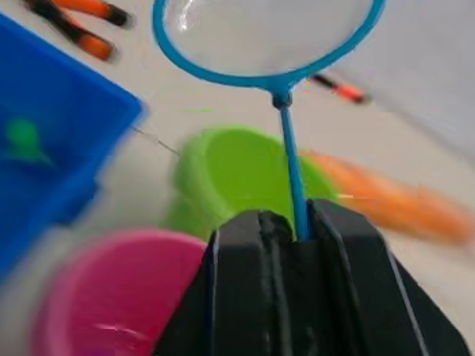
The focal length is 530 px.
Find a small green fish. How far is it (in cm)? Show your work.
Location: (20, 133)
Edge pixels: (27, 163), (32, 122)
Size in the image = sqrt((32 - 27)^2 + (163 - 122)^2) = 41 px
Actual size: about 2.9 cm
Depth = focal length * actual size / size in the image = 530 * 2.9 / 41 = 37.5 cm
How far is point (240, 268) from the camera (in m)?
0.069
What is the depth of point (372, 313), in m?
0.062
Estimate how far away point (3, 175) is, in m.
0.327
